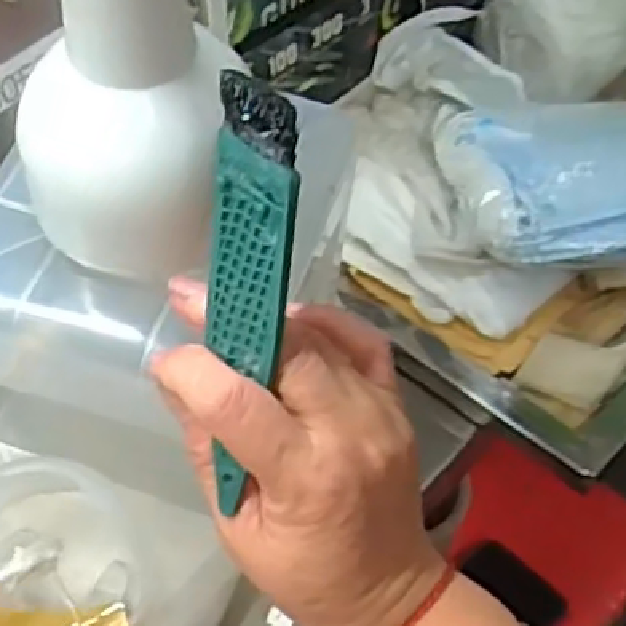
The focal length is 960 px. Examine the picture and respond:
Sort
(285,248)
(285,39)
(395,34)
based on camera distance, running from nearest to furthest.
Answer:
(285,248), (285,39), (395,34)

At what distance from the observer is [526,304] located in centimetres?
55.8

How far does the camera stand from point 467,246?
54.7cm

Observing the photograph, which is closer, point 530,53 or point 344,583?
point 344,583

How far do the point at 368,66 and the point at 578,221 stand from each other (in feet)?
0.56

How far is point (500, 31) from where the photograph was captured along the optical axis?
0.63m

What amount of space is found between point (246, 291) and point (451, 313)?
268mm

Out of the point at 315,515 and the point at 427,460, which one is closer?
the point at 315,515

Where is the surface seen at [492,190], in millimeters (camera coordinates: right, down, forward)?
(94, -64, 514)

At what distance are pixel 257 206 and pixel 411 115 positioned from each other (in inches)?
13.25

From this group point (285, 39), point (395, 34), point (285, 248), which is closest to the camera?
point (285, 248)

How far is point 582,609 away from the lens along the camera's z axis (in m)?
0.71

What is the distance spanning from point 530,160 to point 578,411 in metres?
0.14

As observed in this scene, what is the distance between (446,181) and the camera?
1.859 ft

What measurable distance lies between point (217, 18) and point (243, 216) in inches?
8.22

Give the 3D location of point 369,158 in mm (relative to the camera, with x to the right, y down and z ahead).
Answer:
(34, -94, 596)

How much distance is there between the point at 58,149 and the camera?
0.35 m

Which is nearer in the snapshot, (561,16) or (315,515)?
(315,515)

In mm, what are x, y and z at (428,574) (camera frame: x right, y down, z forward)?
(41, 93, 340)

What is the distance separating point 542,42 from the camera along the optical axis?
0.62 meters

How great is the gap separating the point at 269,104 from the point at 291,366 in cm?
8.2

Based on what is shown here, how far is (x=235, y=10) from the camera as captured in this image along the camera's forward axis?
0.48 meters

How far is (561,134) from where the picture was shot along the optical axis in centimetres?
54.7
